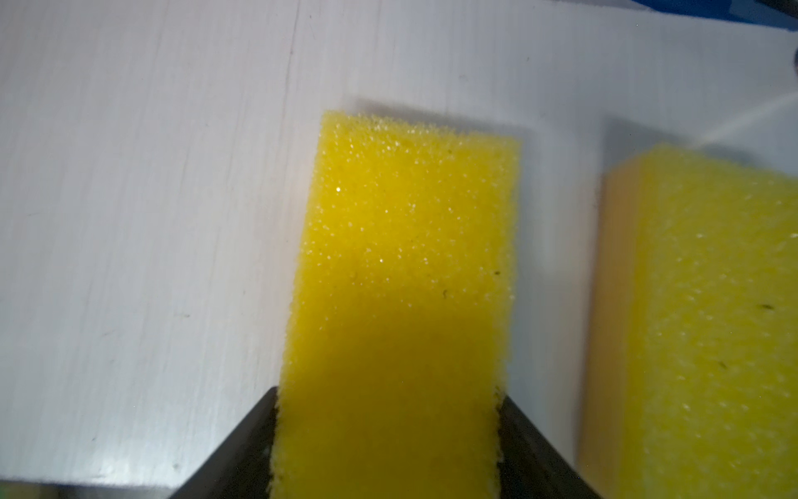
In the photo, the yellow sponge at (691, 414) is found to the right of the gripper.
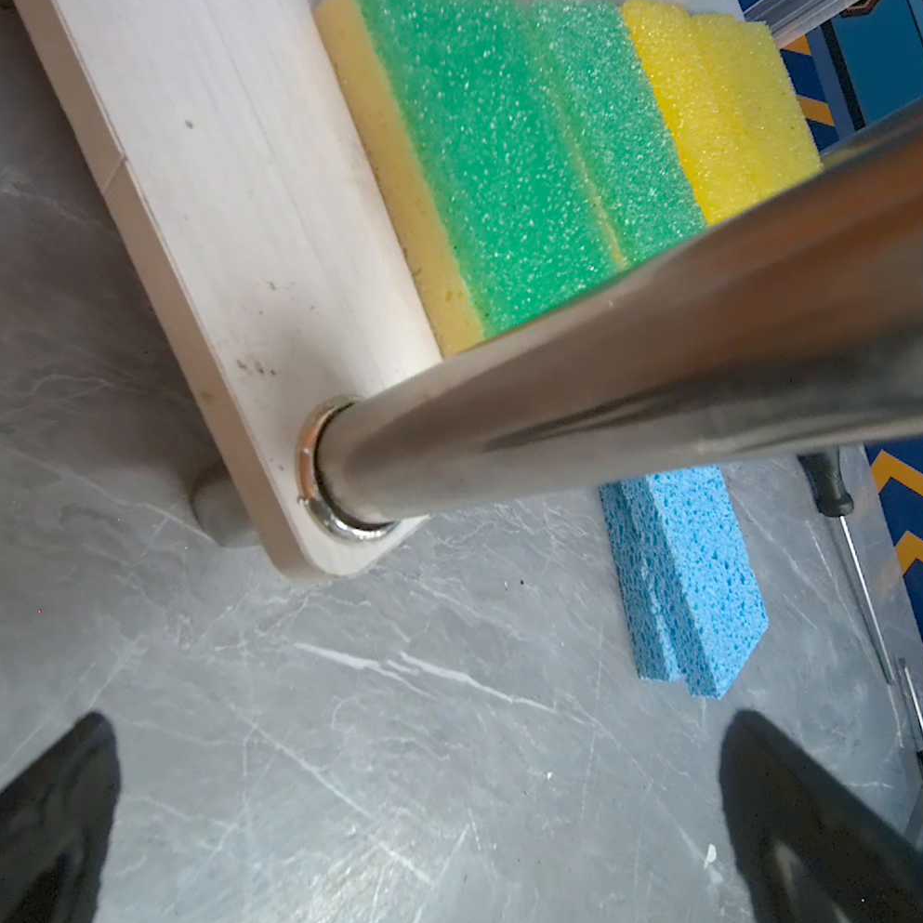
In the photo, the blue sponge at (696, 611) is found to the right of the gripper.
